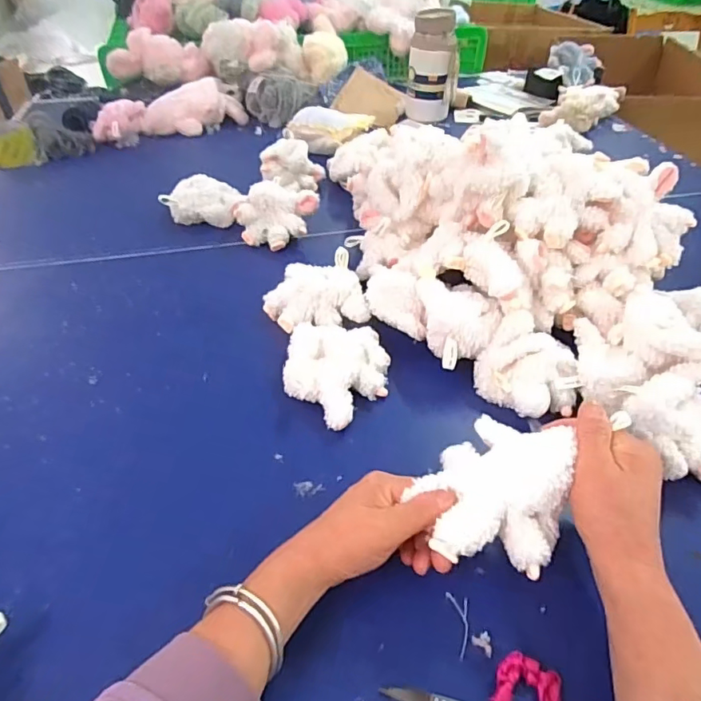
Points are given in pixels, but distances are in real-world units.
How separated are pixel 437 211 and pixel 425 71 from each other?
0.554m

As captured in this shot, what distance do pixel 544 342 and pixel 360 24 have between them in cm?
112.3

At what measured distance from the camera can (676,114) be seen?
1.385 meters

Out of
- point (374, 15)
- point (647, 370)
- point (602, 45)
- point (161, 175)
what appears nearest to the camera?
point (647, 370)

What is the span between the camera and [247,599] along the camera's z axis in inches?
13.82

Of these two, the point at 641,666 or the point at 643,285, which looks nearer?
the point at 641,666

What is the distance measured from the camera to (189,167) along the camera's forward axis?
972 mm

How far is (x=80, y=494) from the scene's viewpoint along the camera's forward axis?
0.464 m

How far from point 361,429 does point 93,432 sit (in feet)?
0.889

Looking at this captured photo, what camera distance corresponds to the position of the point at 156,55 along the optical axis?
3.757 ft

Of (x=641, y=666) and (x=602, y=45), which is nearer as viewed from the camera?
(x=641, y=666)

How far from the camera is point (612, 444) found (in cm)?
37.8

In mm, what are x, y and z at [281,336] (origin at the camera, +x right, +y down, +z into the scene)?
(-82, -17, 607)

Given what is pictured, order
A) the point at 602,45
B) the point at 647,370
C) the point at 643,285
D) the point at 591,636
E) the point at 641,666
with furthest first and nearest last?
the point at 602,45 → the point at 643,285 → the point at 647,370 → the point at 591,636 → the point at 641,666

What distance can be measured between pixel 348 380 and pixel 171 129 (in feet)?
2.642

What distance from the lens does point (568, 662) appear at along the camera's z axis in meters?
0.371

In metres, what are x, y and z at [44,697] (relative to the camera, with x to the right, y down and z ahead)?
(-0.218, 0.247, 0.364)

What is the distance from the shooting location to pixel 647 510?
0.350 metres

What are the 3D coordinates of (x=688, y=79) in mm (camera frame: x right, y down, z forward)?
(1019, -817, 1537)

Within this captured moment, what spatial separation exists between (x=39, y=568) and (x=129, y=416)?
0.162 m

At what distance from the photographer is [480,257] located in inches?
22.65

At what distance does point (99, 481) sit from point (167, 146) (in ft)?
2.628

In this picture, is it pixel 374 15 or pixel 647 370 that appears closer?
pixel 647 370
